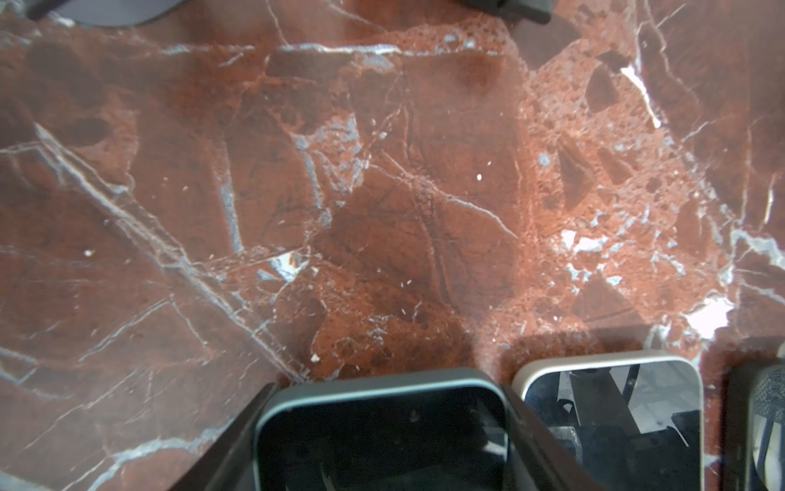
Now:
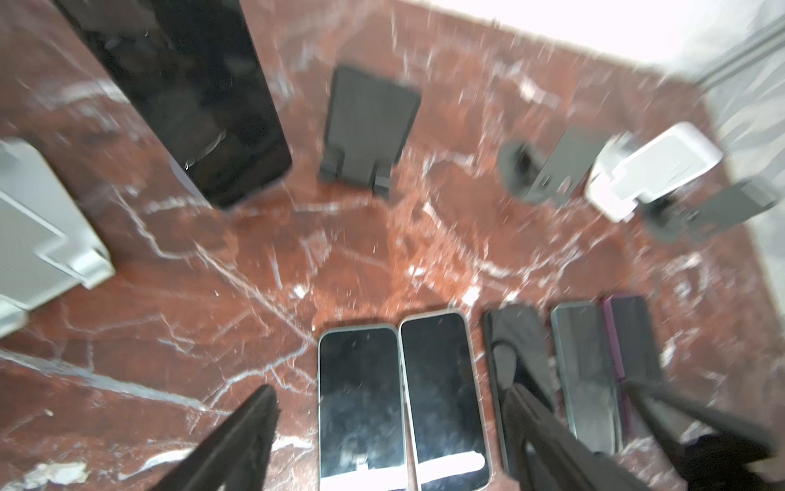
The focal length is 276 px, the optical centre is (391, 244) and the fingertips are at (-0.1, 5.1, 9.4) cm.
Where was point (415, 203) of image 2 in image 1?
[602, 56]
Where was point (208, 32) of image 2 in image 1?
out of view
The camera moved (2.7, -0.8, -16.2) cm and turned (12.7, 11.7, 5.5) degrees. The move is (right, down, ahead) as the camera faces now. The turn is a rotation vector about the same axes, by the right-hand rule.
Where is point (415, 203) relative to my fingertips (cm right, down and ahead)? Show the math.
Match in image 1: (602, 56)
Lens distortion: small
Without the rotation = (602, 56) rotated by (-12.7, -11.7, -5.5) degrees = (495, 137)
Parallax in x = 495 - 415 = 80 px
Pixels from centre = 495 - 391 = 104 px
Depth = (focal length * move right - pixels from centre * move ahead) / parallax = (276 * 2.7 - 104 * (-16.2)) / 80 = (745.2 - (-1684.8)) / 80 = 2430 / 80 = 30.4 cm
Right of the camera ≈ 2.6 cm
Down from the camera ≈ -4.2 cm
Offset = (right, down, depth) - fingertips = (2.6, -4.2, 30.4) - (-0.1, 5.1, 9.4) = (2.7, -9.3, 21.0) cm
Between the fingers? no
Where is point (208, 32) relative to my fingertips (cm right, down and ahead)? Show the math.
Match in image 1: out of view, so can't triangulate
Estimated depth ≈ 14.5 cm
Right of the camera ≈ -9.7 cm
Down from the camera ≈ -10.4 cm
Offset = (right, down, depth) - fingertips = (-9.7, -10.4, 14.5) - (-0.1, 5.1, 9.4) = (-9.6, -15.5, 5.1) cm
Between the fingers? no
